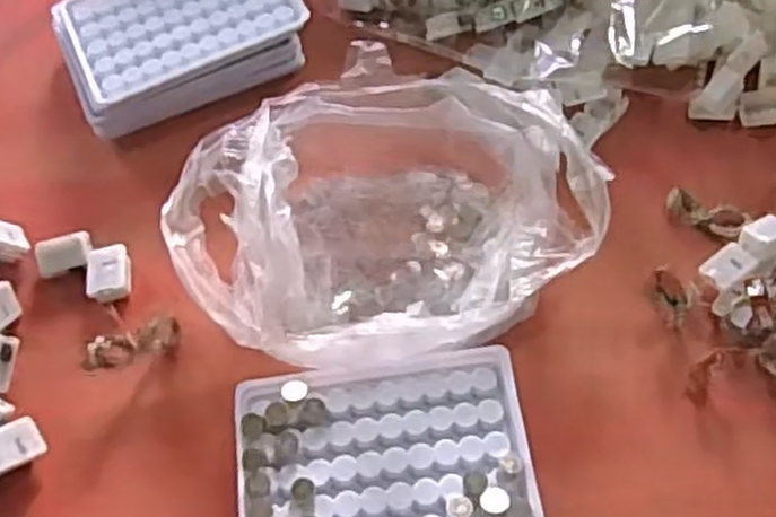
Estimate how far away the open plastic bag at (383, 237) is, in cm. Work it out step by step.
Edges: (162, 237), (610, 202)
Real span: about 23.1 cm
Span in pixels = sqrt((610 - 162)^2 + (237 - 202)^2) = 449 px
Focal length: about 870 px
Depth = focal length * real span / span in pixels = 870 * 23.1 / 449 = 44.8 cm
